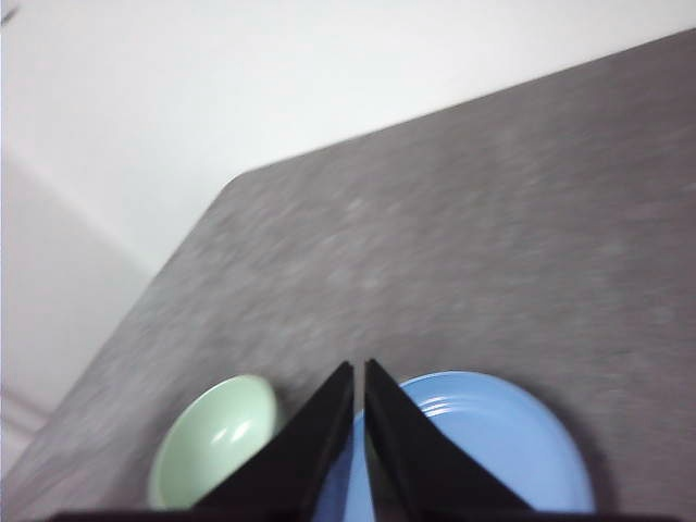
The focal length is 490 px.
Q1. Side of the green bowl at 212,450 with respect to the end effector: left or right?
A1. left

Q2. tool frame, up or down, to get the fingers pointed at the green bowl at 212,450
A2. down

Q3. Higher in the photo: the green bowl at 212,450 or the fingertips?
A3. the fingertips

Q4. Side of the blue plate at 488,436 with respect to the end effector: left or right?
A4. right

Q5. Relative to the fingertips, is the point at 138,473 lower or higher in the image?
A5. lower

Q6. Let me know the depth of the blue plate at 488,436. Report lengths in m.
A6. 0.365

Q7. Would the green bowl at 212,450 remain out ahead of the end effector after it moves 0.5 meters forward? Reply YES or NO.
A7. NO

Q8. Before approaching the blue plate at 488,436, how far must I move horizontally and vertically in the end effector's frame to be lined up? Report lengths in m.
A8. right: 0.097, then down: 0.183

